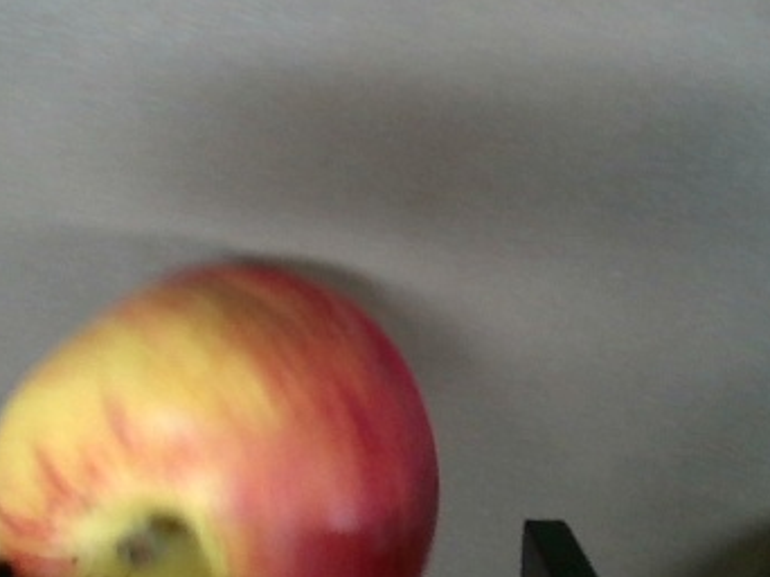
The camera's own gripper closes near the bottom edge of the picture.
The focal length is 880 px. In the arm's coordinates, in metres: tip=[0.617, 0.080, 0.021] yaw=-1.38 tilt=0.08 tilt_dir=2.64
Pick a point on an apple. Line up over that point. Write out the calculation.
Apple: pixel (212, 501)
Where the gripper would land: (265, 567)
Gap right in the picture ~ -0.004 m
Gap up in the picture ~ 0.028 m
Picture right, in the arm's axes = (cos(yaw), sin(yaw)) = (cos(-1.38), sin(-1.38)) = (0.190, -0.982)
Picture up, in the arm's axes = (-sin(yaw), cos(yaw)) = (0.982, 0.190)
Move = gap right * picture right + gap up * picture up = -0.004 * (0.190, -0.982) + 0.028 * (0.982, 0.190) = (0.027, 0.009) m
Target = tip + move = (0.617, 0.080) + (0.027, 0.009) = (0.644, 0.089) m
Length of the move = sqrt(0.027**2 + 0.009**2) = 0.028 m
Lined up to begin with (within 0.02 m)? 0.028 >= 0.02, so no
